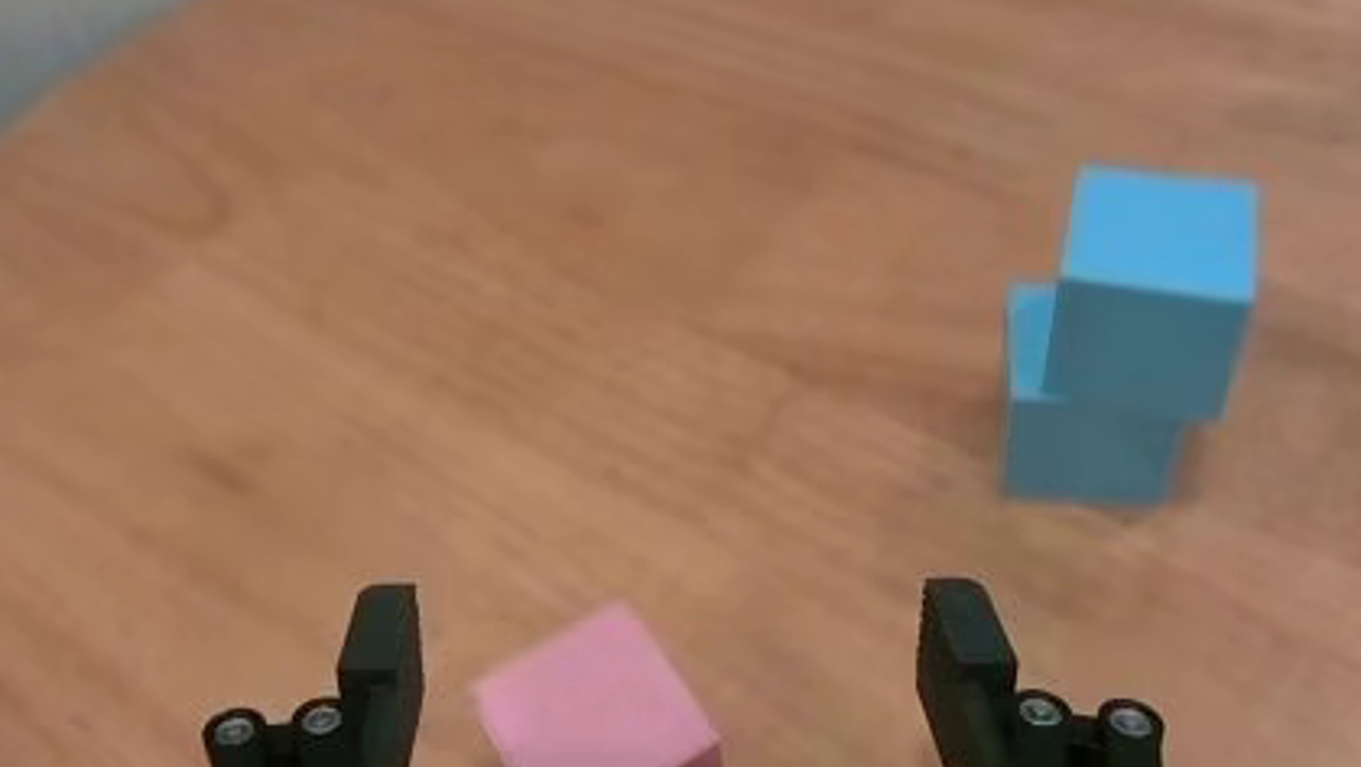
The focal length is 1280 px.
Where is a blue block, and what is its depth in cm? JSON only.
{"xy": [1157, 271], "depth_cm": 20.8}
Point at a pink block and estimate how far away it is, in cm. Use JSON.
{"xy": [609, 745], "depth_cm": 19.5}
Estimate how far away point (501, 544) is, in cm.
26.2
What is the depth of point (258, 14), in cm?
43.7
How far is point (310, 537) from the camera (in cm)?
27.1
